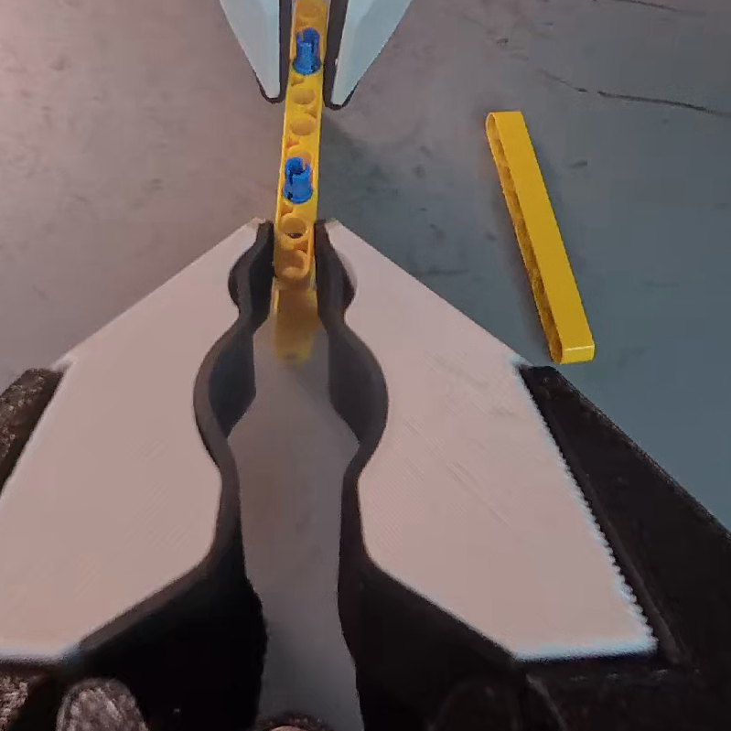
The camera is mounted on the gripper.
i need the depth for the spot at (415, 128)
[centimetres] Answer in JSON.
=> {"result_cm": 20.0}
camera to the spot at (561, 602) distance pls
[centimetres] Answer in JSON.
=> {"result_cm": 7.2}
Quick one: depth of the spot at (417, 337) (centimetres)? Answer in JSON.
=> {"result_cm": 10.4}
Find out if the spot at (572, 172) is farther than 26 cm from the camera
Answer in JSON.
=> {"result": false}
